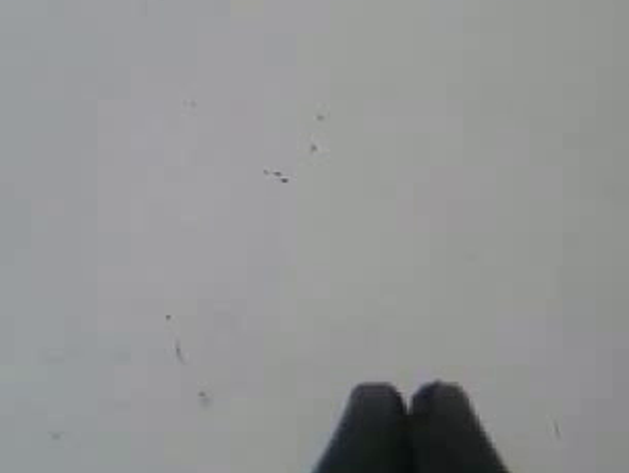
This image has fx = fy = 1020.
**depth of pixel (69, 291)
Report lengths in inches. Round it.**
12

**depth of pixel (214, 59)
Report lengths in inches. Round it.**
14

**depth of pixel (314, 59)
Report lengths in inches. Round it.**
14

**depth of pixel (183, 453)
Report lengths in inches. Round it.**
10

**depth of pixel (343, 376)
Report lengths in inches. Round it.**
11

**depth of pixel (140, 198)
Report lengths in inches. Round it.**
13

